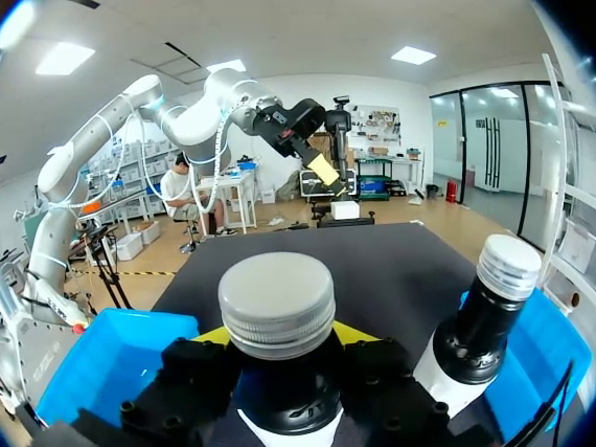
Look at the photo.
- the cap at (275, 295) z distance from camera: 7.4 centimeters.
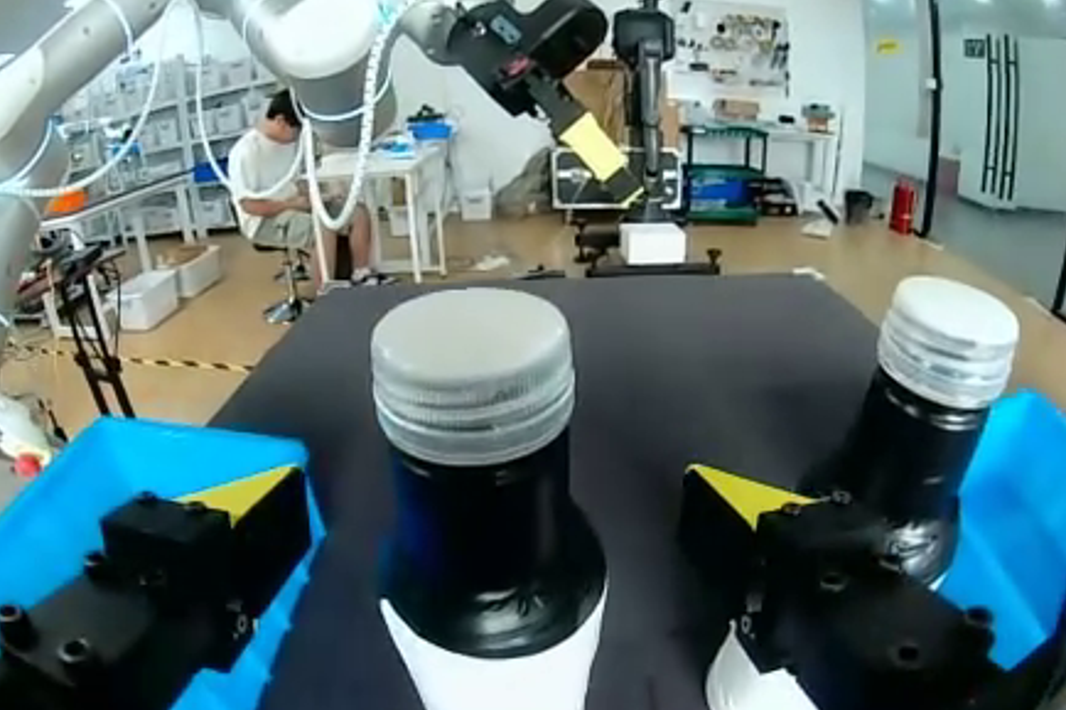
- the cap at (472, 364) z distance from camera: 8.8 centimeters.
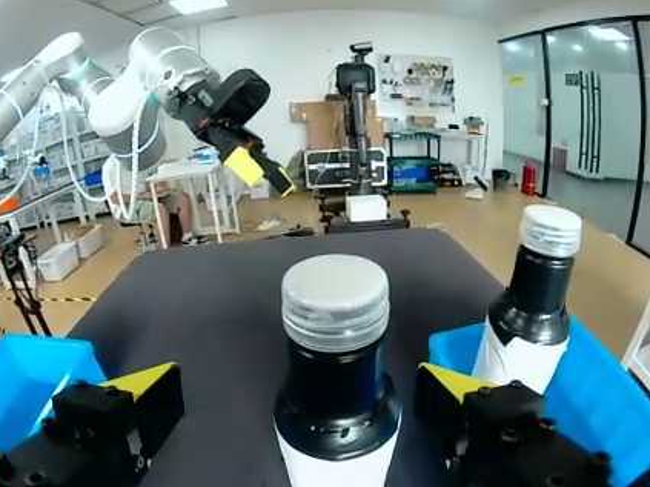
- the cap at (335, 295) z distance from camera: 10.7 centimeters.
